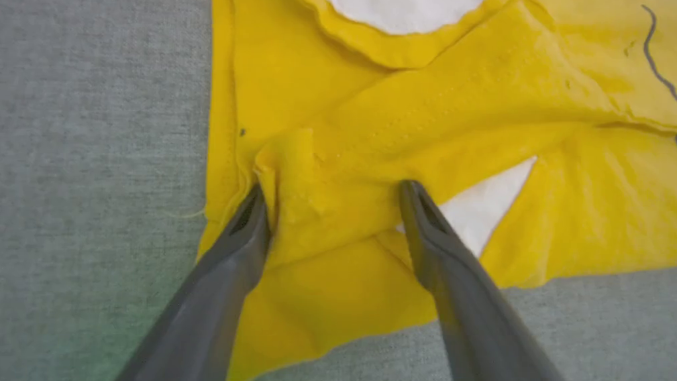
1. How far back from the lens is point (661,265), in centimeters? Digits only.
14.1
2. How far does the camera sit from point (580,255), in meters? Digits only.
0.122
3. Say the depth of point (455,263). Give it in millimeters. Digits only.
79
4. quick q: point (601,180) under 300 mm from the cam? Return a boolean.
true
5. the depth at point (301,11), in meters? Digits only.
0.103
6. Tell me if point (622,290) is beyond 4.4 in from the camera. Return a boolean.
true
